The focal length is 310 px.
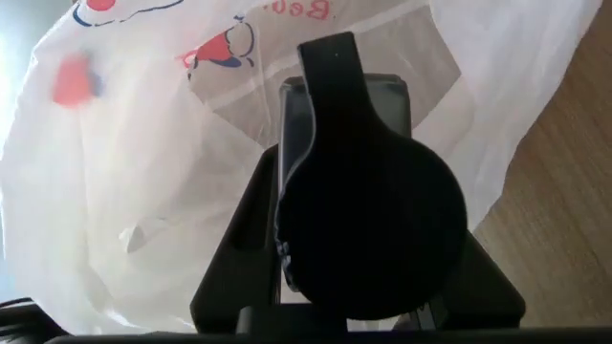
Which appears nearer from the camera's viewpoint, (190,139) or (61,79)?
(61,79)

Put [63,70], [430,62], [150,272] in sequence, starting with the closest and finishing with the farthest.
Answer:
1. [63,70]
2. [150,272]
3. [430,62]

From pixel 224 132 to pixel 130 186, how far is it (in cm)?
7.5

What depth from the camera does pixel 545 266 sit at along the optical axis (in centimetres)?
18.3

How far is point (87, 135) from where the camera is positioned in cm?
14.8

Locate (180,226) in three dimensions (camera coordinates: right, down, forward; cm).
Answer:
(-7.6, 3.5, 18.9)

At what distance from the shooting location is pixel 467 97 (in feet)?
0.60

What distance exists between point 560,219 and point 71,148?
0.27 meters

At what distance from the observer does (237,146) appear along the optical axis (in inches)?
8.84

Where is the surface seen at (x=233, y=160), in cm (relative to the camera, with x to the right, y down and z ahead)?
(-5.0, -0.7, 22.1)

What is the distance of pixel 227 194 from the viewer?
8.22 inches

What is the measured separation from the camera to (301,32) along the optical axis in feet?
0.75

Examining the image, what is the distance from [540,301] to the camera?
0.588 feet

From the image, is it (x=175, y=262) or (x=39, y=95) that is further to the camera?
(x=175, y=262)

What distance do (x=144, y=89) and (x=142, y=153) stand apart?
0.04 m

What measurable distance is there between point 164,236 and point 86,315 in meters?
0.05

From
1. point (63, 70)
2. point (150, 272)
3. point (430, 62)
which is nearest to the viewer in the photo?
point (63, 70)

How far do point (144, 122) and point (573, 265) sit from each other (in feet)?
0.85

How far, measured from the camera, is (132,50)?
0.462 ft

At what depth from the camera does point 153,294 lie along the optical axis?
0.15m

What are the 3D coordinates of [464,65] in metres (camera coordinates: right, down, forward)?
(0.097, -0.064, 0.191)

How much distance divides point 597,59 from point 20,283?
34.7 cm
